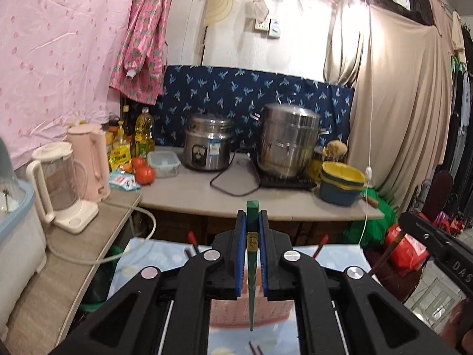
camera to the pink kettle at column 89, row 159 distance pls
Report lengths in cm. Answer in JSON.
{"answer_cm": 47.6}
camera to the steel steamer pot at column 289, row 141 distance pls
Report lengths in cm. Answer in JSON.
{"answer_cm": 86.0}
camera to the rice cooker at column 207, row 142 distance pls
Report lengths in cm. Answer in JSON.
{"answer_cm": 91.2}
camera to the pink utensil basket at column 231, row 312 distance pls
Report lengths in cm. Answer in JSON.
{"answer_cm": 30.0}
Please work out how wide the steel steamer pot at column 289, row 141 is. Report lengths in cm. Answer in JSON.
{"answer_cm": 25.4}
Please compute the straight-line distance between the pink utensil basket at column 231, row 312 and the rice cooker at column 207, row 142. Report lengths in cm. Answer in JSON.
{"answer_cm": 73.1}
